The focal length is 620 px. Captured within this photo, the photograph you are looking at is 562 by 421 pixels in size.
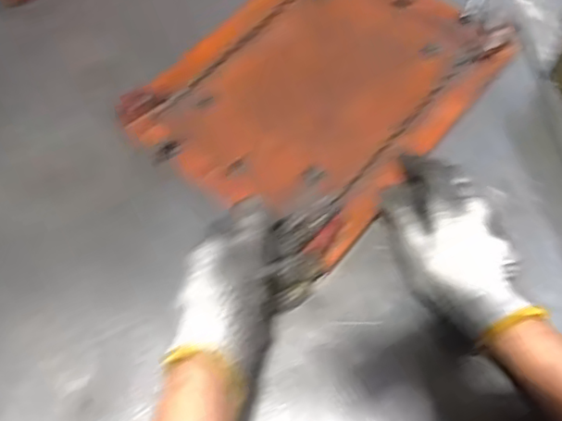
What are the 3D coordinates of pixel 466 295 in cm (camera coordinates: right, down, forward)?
(13.2, 6.1, 43.7)

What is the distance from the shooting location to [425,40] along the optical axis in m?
0.602

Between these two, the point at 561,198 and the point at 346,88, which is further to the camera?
the point at 346,88

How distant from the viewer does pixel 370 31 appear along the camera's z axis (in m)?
0.615

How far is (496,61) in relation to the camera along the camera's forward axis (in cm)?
57.7

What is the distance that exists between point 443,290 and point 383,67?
24.6cm

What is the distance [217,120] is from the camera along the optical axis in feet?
1.852

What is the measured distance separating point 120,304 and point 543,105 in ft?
1.358

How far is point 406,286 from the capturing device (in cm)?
48.8

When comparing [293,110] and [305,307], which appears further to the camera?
[293,110]

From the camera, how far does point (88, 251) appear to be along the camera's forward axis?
541 mm

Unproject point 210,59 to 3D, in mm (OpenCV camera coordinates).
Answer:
(-68, -146, 614)

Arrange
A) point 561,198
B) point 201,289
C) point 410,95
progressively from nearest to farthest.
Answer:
point 201,289 → point 561,198 → point 410,95

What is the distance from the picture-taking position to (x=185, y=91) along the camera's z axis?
59.4 centimetres

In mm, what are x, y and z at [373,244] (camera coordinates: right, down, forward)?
(77, 28, 513)

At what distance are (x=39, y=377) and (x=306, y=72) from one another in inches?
13.62

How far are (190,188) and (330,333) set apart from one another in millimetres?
174

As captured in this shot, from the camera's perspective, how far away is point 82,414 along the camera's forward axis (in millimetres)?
472

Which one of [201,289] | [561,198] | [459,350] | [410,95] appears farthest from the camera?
[410,95]

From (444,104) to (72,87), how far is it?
14.30 inches

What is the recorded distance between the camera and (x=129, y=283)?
0.519m

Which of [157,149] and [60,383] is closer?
[60,383]

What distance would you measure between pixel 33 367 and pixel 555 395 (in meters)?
0.384
